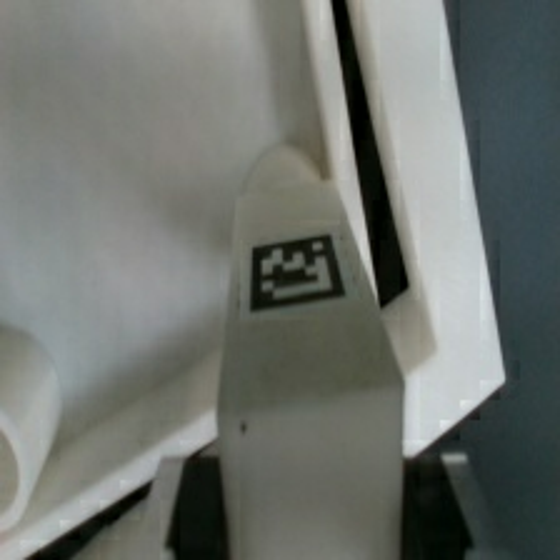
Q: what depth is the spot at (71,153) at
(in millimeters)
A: 142
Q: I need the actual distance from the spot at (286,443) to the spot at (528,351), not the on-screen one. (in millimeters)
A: 153
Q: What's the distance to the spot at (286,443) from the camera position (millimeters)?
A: 64
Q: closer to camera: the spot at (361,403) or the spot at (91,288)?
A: spot at (361,403)
